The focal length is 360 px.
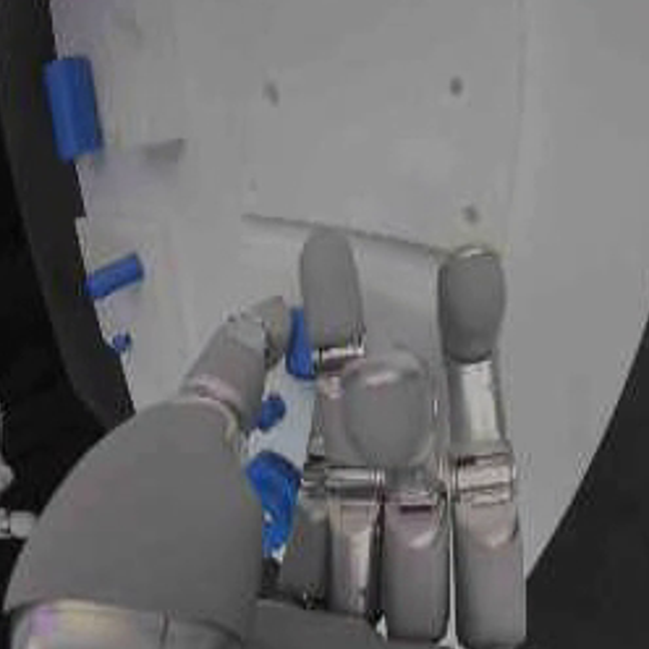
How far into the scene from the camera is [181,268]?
21.9 centimetres

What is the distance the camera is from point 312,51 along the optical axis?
4.86 inches

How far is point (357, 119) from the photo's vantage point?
125 millimetres

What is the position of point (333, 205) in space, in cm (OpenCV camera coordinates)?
(0.4, -3.8, 14.2)

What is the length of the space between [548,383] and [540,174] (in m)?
0.057

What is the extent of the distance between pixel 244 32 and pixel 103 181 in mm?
179

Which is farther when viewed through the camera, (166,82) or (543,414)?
(166,82)

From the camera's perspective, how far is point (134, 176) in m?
0.218

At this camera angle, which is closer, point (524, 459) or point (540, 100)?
point (540, 100)

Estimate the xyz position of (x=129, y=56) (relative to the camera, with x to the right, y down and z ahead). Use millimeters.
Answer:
(-98, -122, 156)

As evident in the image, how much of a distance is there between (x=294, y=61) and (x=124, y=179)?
16.5cm

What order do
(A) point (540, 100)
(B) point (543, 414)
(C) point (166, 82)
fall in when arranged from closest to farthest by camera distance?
(A) point (540, 100)
(B) point (543, 414)
(C) point (166, 82)

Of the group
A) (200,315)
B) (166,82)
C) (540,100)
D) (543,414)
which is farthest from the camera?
(200,315)

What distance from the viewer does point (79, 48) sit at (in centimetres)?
20.3

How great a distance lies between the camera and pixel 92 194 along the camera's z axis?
260 mm

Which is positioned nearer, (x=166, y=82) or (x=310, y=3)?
(x=310, y=3)

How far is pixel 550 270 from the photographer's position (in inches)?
4.11

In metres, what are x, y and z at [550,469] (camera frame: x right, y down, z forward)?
(0.091, 0.041, 0.121)

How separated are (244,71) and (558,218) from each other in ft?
0.427

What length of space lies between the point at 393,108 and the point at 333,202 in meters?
0.039

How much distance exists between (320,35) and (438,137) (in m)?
0.052

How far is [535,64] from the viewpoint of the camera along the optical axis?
0.087 metres

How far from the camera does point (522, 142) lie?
3.87 inches
